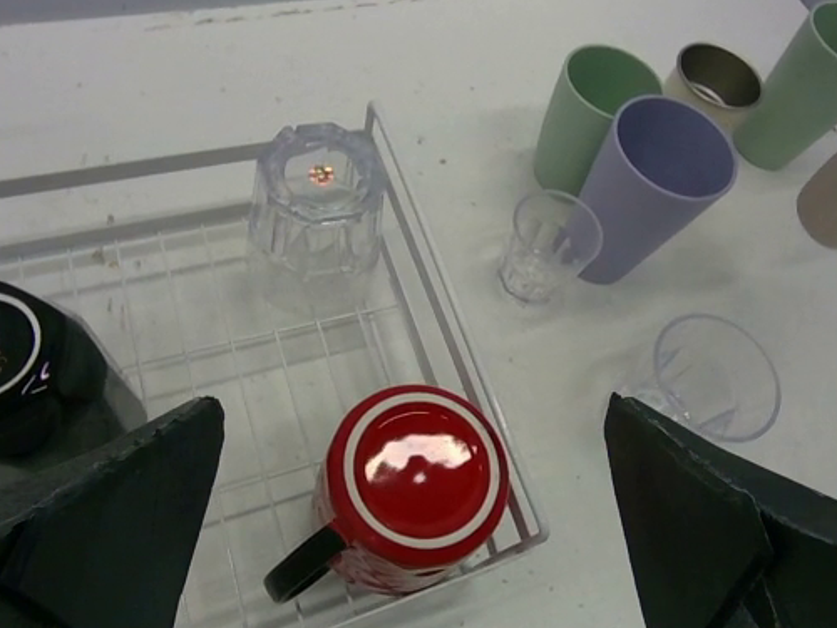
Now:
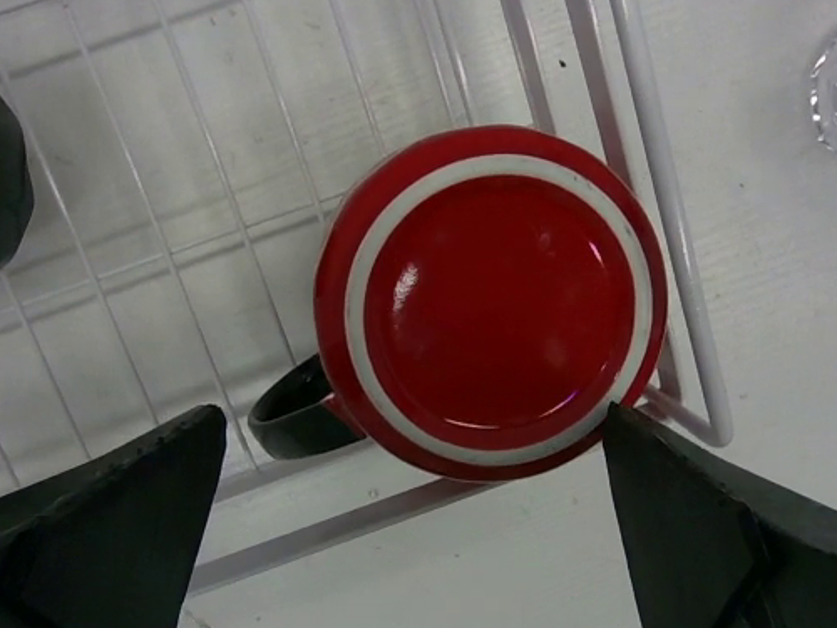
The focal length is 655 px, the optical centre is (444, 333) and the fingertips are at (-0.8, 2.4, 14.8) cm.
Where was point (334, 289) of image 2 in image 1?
[338, 457]
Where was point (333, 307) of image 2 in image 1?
[338, 466]
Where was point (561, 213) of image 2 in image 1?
[449, 422]
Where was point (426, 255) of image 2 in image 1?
[382, 442]
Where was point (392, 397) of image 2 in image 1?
[368, 512]
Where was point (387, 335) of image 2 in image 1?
[365, 481]
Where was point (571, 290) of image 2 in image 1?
[457, 459]
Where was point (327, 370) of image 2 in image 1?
[333, 502]
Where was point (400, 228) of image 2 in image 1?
[369, 428]
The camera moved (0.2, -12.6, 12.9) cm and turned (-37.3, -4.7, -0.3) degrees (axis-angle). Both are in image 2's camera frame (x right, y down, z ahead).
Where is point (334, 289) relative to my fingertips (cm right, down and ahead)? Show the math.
Same point in image 1: (338, 457)
Lens distortion: small
With the camera's turn undone = (338, 457) rotated by (37.3, 4.7, 0.3) degrees = (387, 6)
Shift in y = 6 − 289 = -283 px
Pixels from centre = 6 − 333 = -327 px
Depth = (focal length × move down − pixels from centre × move ahead) ÷ shift = (655 × (-12.6) − (-327) × 12.9) ÷ (-283) = (-8253 − (-4218.3)) ÷ (-283) = -4034.7 ÷ (-283) = 14.3 cm
Right of the camera = (x − centre x) × depth ÷ focal length = (334 − 444) × 14.3 ÷ 655 = -2.4 cm
Down from the camera = (y − centre y) × depth ÷ focal length = (289 − 333) × 14.3 ÷ 655 = -1.0 cm
From the fingertips = (right, down, depth) − fingertips = (-2.4, -1.0, 14.3) − (-0.8, 2.4, 14.8) = (-1.6, -3.4, -0.5) cm
Between the fingers? no
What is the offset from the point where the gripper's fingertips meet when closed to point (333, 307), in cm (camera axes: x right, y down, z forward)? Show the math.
Same point in image 1: (338, 466)
Lens distortion: small
With the camera's turn undone = (338, 466) rotated by (37.3, 4.7, 0.3) degrees = (388, 16)
Shift in y = 16 − 307 = -291 px
Pixels from centre = 16 − 333 = -317 px
Depth = (focal length × move down − pixels from centre × move ahead) ÷ shift = (655 × (-12.6) − (-317) × 12.9) ÷ (-291) = (-8253 − (-4089.3)) ÷ (-291) = -4163.7 ÷ (-291) = 14.3 cm
Right of the camera = (x − centre x) × depth ÷ focal length = (333 − 444) × 14.3 ÷ 655 = -2.4 cm
Down from the camera = (y − centre y) × depth ÷ focal length = (307 − 333) × 14.3 ÷ 655 = -0.6 cm
From the fingertips = (right, down, depth) − fingertips = (-2.4, -0.6, 14.3) − (-0.8, 2.4, 14.8) = (-1.6, -3.0, -0.5) cm
Between the fingers? no
